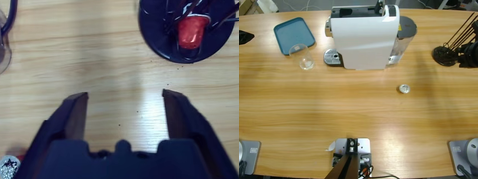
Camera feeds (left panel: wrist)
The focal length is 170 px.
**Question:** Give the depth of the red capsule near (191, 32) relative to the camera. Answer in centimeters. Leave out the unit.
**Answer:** 16.0

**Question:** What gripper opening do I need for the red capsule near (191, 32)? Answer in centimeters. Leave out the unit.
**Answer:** 2.6

